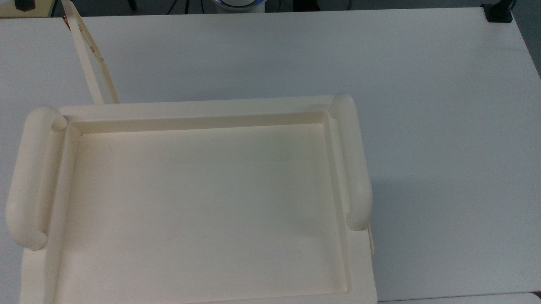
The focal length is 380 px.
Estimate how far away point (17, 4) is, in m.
0.502
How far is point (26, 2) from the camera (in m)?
0.502
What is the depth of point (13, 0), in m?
0.501
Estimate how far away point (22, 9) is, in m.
0.504
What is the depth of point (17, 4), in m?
0.502
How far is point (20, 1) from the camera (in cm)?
49.9
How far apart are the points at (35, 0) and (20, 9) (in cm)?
2.2
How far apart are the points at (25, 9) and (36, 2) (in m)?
0.017
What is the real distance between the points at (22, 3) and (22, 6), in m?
0.005
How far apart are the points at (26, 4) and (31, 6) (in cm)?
0.6
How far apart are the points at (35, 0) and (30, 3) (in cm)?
1.0
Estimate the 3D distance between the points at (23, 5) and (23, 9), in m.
0.006
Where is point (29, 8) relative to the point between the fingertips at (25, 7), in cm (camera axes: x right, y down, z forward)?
0.6, 0.1, -0.1
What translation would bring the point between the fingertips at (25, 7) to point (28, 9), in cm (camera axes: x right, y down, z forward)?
0.6, 0.3, -0.2
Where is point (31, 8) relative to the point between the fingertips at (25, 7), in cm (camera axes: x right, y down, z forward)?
0.7, 0.0, 0.1
